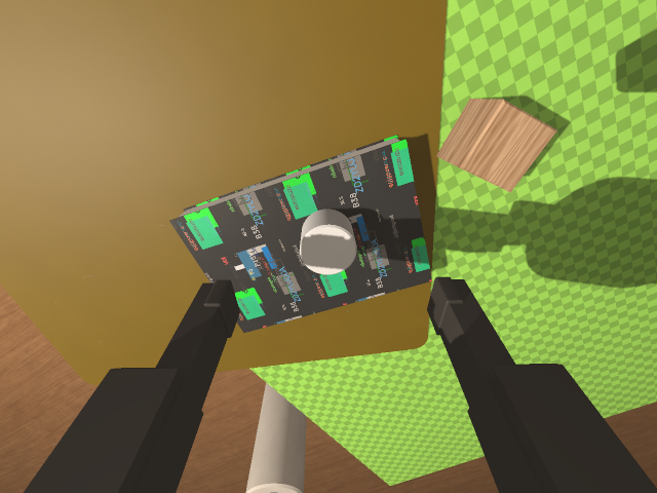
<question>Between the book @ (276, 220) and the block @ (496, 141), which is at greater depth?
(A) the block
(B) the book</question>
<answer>B</answer>
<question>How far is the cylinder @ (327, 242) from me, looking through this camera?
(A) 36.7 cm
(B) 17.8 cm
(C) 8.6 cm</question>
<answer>B</answer>
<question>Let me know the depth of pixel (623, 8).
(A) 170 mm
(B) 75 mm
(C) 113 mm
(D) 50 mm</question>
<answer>A</answer>
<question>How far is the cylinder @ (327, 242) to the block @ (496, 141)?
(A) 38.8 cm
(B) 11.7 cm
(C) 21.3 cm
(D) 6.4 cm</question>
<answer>B</answer>
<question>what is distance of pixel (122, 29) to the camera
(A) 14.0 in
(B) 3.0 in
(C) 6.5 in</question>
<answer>C</answer>
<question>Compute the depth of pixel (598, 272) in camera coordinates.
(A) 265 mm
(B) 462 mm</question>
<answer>A</answer>
